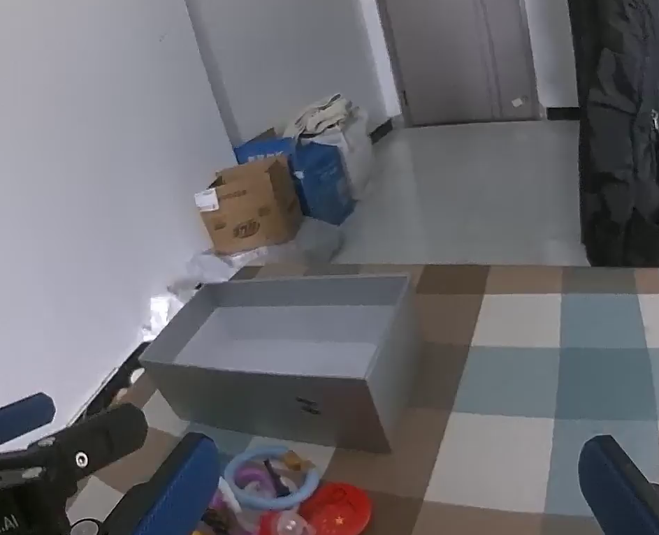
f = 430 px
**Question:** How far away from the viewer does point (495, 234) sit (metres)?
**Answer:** 1.22

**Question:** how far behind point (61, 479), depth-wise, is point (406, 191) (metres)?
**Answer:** 1.58

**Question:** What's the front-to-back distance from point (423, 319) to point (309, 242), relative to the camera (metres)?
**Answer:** 0.96

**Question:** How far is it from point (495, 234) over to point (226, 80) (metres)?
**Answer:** 1.07

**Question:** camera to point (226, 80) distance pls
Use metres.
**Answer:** 1.43

